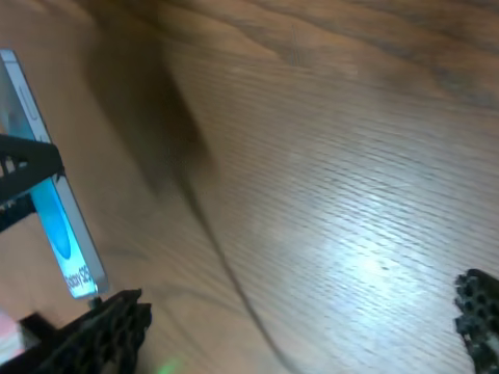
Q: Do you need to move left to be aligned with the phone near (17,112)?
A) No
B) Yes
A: B
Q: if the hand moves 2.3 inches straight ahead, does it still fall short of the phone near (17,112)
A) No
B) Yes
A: B
